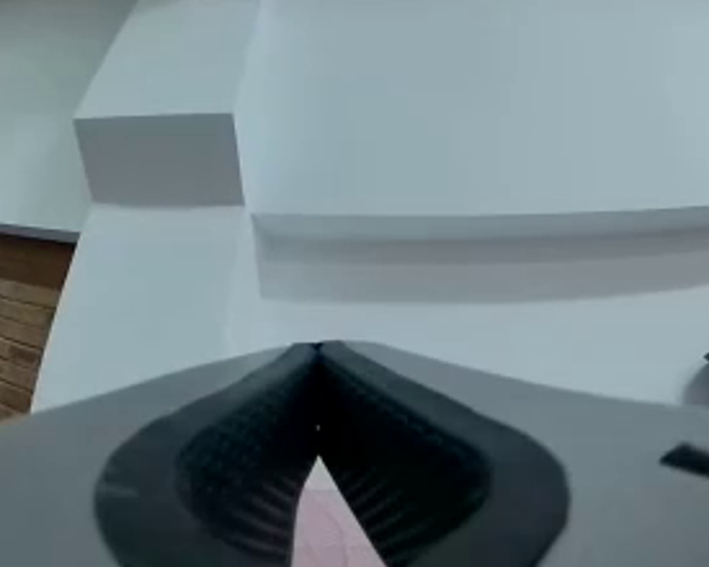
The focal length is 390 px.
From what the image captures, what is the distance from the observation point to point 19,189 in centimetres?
91.6

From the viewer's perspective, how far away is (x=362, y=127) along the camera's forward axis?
2.900 ft

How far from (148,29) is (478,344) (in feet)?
3.76

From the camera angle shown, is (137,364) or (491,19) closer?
(137,364)

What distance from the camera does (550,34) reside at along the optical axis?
0.95 m

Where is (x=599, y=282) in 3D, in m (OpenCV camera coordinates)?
(0.595, 0.026, 0.913)

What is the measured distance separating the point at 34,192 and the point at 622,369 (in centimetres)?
160.4

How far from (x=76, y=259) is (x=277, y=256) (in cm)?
48.9

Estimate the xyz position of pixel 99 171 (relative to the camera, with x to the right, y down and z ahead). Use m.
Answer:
(-0.607, -0.234, 0.784)

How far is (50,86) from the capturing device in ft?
3.42

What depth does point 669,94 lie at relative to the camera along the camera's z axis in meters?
0.88

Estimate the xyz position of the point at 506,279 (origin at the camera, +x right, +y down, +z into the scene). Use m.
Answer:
(0.359, 0.002, 0.930)

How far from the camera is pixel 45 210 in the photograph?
0.89 metres

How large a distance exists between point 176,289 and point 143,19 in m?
0.76

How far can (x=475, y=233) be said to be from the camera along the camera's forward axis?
899 millimetres

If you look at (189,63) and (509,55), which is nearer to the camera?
(189,63)

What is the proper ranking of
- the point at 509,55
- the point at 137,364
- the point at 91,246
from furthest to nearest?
the point at 509,55 → the point at 91,246 → the point at 137,364

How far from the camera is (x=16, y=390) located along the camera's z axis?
0.91 metres

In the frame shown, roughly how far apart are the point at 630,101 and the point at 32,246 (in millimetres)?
1826

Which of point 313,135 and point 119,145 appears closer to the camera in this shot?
point 119,145

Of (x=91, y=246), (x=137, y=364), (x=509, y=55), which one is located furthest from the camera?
(x=509, y=55)

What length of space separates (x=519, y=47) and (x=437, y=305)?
758 mm

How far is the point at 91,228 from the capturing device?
81.4 centimetres
